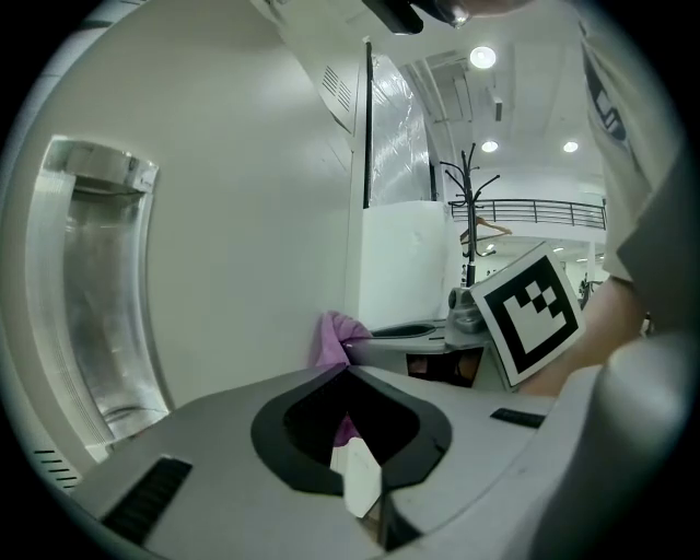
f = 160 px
lens-to-cloth at pixel (334, 338) distance ... 15.1 cm
depth to the point at (381, 391) ... 7.2 cm
nearest to cam (the point at (373, 283)|the point at (294, 217)) ... the point at (294, 217)
foreground pick, the point at (373, 205) vs the point at (440, 233) ... the point at (440, 233)
measured depth of the point at (221, 372) ... 9.7 cm
